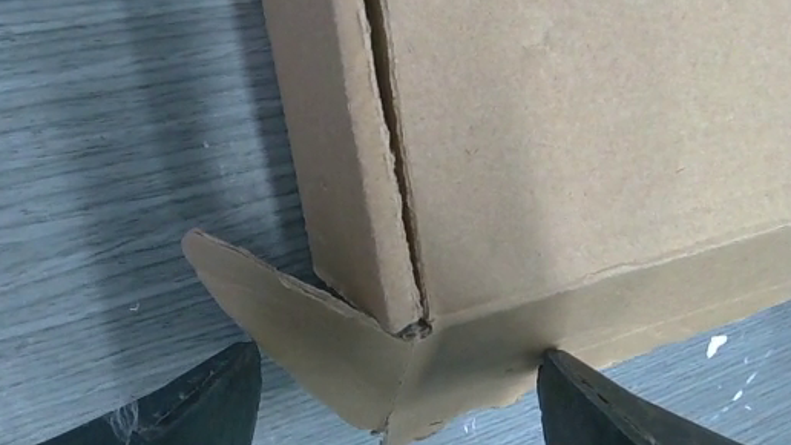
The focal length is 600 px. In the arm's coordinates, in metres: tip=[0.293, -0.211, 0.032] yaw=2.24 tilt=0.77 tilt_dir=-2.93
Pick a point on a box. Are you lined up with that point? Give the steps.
Box: at (597, 137)
Where the gripper would land if lowered vertically: (393, 353)
Gap right in the image ~ 0.020 m
Gap up in the image ~ 0.051 m
Image right, in the arm's axes = (cos(yaw), sin(yaw)) = (cos(2.24), sin(2.24)) = (-0.620, 0.784)
Image up, in the arm's axes = (-sin(yaw), cos(yaw)) = (-0.784, -0.620)
Move = gap right * image right + gap up * image up = 0.020 * (-0.620, 0.784) + 0.051 * (-0.784, -0.620) = (-0.052, -0.016) m
Goal = tip + move = (0.293, -0.211) + (-0.052, -0.016) = (0.241, -0.227) m
Distance to move = sqrt((-0.052)**2 + (-0.016)**2) = 0.054 m
Lined up (within 0.02 m)? 0.054 >= 0.02, so no
